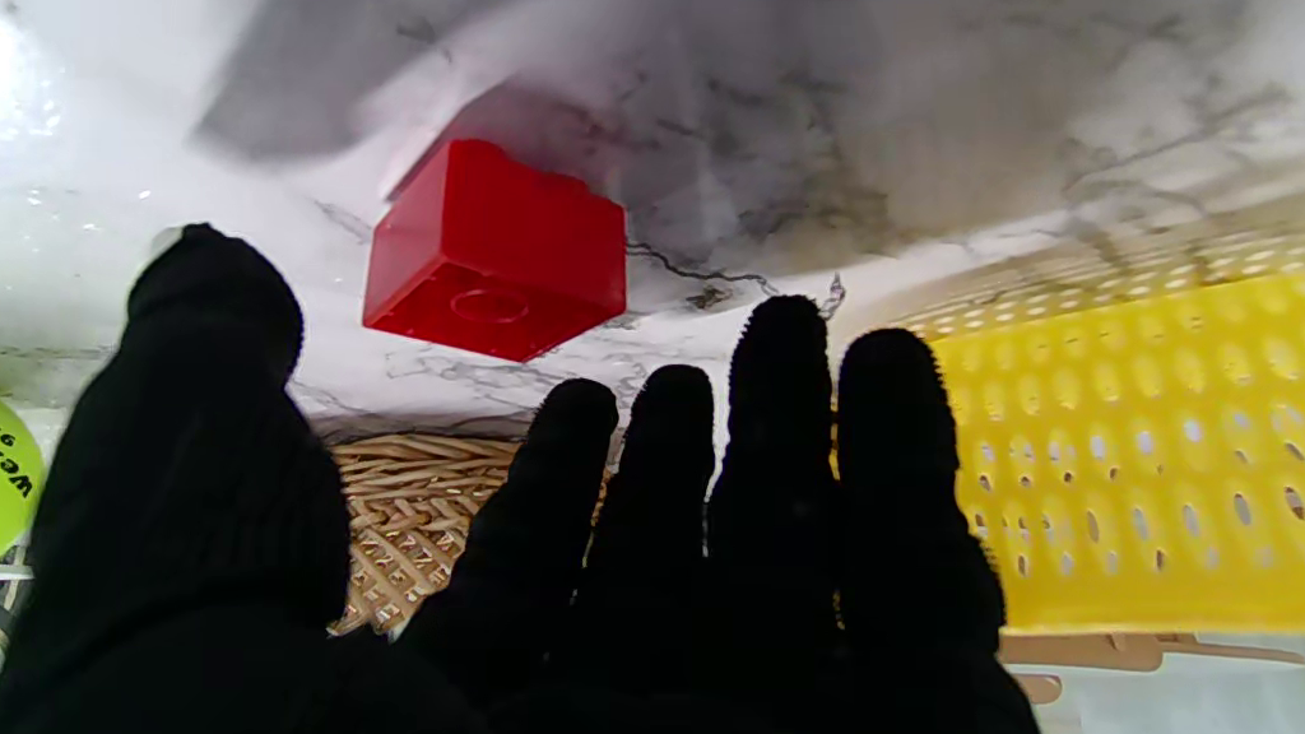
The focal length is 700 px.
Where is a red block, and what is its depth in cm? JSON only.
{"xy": [500, 245], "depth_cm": 10.0}
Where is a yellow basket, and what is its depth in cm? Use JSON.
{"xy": [1190, 423], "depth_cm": 12.1}
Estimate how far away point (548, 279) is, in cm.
10.3
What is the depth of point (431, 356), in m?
0.196
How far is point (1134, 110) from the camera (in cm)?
9.9
